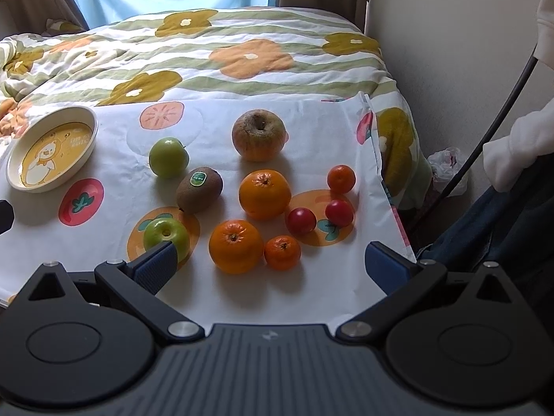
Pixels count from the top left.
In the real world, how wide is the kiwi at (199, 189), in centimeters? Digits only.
6.5
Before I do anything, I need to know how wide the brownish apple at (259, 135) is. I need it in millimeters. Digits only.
73
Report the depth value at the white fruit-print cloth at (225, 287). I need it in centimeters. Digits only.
30.2
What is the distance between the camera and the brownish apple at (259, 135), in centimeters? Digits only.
37.6
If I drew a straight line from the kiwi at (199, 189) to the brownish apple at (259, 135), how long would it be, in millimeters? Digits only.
103
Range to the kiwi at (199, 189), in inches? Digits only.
13.5
